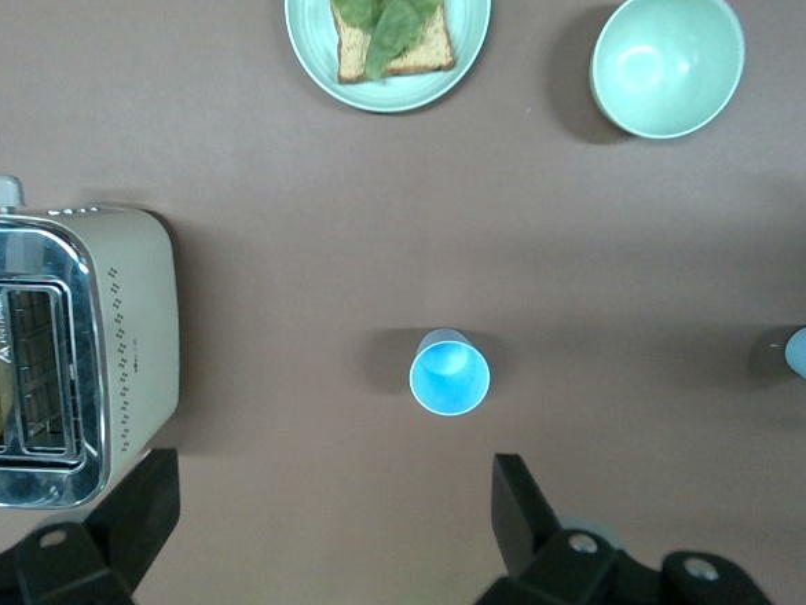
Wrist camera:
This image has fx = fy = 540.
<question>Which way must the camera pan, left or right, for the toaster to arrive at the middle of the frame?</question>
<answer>left</answer>
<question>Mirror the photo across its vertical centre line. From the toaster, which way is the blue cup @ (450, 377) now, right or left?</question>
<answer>left</answer>
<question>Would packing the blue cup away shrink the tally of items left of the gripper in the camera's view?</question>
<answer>no</answer>
